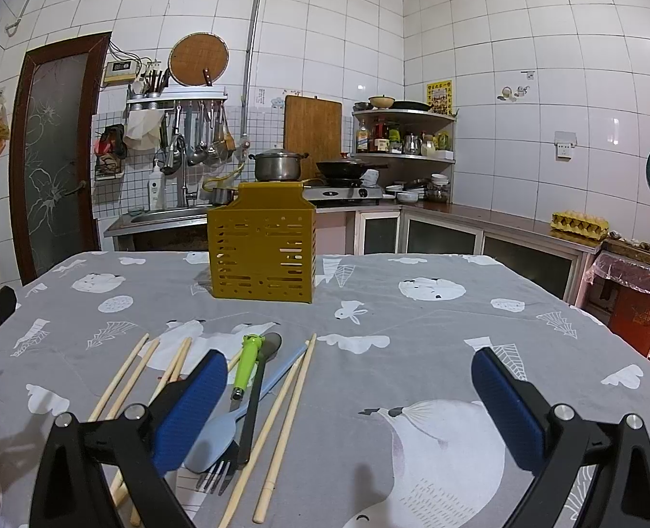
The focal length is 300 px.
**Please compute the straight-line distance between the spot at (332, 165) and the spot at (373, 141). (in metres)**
Approximately 0.56 m.

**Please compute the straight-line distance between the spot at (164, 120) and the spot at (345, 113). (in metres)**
Approximately 1.26 m.

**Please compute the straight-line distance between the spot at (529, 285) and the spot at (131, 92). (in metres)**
Approximately 1.90 m.

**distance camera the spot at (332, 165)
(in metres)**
Approximately 1.62 m.

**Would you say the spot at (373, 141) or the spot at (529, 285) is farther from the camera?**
The spot at (373, 141).

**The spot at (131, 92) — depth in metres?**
Approximately 1.17 m.

